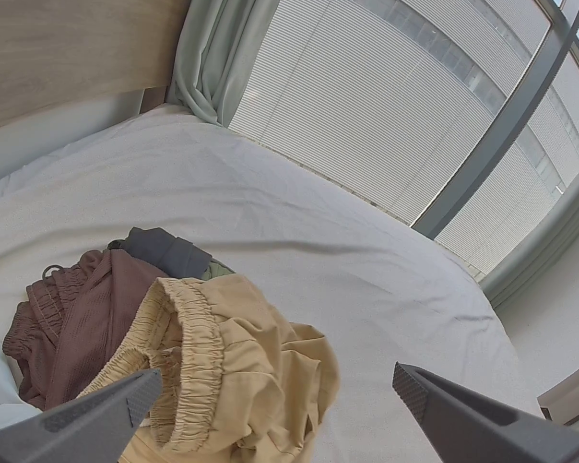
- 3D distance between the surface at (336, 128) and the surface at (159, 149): 87.2 centimeters.
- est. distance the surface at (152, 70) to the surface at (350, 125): 93.0 centimeters.
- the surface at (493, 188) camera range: 123.1 centimeters.
